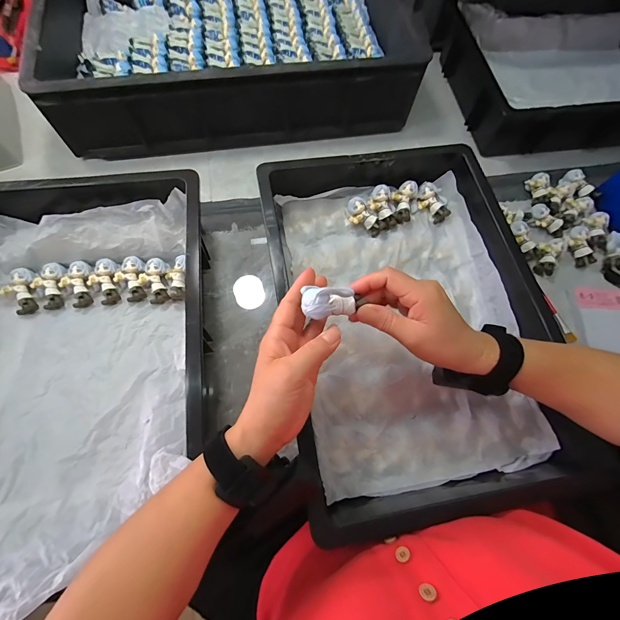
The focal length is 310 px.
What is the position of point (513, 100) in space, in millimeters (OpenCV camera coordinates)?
(381, -392, 605)

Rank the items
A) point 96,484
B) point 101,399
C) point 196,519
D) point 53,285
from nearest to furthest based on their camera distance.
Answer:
point 196,519 < point 96,484 < point 101,399 < point 53,285

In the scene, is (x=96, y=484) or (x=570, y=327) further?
(x=570, y=327)

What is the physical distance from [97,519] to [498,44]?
97.9cm

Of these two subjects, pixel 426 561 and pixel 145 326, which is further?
pixel 145 326

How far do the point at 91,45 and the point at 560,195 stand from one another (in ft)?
2.78

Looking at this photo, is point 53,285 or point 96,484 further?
point 53,285

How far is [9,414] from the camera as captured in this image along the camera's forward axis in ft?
1.16

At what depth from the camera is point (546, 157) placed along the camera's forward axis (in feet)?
1.83

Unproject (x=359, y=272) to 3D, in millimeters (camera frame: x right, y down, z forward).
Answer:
(68, -51, 435)

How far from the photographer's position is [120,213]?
1.334ft

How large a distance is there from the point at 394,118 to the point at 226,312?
17.73 inches

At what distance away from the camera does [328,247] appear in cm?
44.8

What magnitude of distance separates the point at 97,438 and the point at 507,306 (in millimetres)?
513

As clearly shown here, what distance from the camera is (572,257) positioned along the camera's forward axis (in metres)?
0.47

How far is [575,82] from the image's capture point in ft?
1.96

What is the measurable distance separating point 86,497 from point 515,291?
53.7 centimetres

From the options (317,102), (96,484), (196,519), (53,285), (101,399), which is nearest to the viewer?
(196,519)

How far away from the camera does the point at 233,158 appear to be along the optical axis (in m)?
0.55

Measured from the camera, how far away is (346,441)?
34.8 centimetres

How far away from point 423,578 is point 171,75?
2.068 feet

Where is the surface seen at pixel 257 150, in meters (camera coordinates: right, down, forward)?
(-0.095, -0.282, 0.561)

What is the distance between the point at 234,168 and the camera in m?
0.54
